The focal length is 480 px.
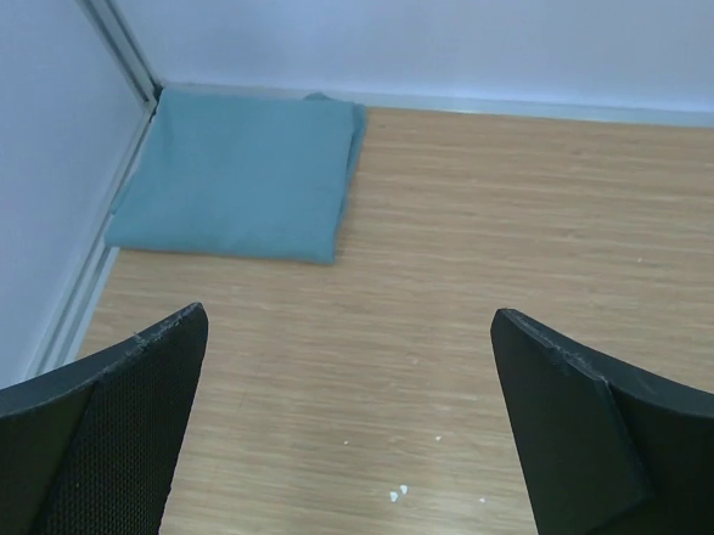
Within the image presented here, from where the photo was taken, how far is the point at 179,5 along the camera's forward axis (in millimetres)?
550

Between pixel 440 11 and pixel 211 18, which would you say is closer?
pixel 440 11

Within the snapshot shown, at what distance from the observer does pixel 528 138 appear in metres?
0.563

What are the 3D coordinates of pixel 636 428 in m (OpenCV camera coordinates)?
(0.045, 0.026, 0.075)

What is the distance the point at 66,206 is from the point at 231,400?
301 mm

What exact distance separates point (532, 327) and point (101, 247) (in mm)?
534

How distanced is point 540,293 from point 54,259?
1.714 feet

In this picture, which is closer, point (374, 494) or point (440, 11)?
point (374, 494)

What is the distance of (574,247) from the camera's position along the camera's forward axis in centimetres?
49.3

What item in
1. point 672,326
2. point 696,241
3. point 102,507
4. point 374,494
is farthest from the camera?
point 696,241

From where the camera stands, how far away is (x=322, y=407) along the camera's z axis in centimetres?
43.7

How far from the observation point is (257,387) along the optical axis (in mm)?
451

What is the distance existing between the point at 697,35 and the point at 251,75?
0.516 m

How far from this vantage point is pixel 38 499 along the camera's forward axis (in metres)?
0.072

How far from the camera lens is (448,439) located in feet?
1.370

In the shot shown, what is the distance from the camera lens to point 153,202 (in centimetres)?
51.9

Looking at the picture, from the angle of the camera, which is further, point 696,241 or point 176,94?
point 176,94

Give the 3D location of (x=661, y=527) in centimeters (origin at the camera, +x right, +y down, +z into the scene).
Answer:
(4.7, 4.0, 7.2)

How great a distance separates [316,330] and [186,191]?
8.29 inches

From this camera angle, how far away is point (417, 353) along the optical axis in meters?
0.454

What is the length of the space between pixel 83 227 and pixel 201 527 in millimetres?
367

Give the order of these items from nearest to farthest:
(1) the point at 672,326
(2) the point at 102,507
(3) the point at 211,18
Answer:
(2) the point at 102,507 < (1) the point at 672,326 < (3) the point at 211,18

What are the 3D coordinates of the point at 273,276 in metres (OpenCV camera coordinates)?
(-0.088, 0.009, 0.502)
